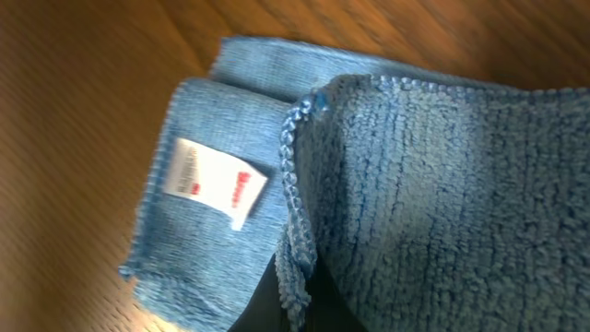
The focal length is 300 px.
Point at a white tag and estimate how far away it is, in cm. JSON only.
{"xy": [212, 181], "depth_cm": 12.1}
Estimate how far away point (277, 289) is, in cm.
7.1
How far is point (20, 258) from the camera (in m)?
0.138
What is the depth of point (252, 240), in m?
0.117
